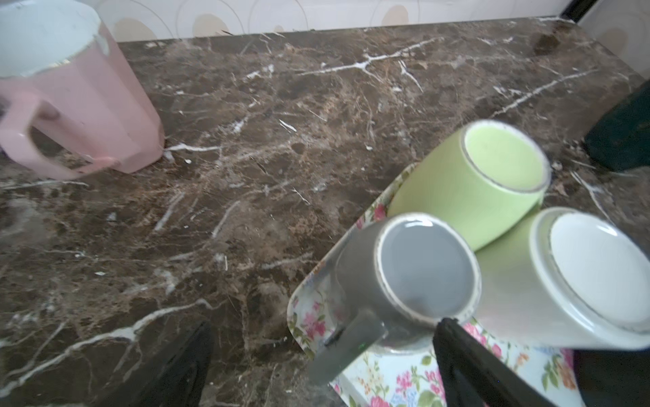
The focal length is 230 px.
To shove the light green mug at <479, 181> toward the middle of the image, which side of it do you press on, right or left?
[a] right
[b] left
a
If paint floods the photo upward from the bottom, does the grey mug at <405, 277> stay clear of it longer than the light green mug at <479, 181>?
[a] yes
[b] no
b
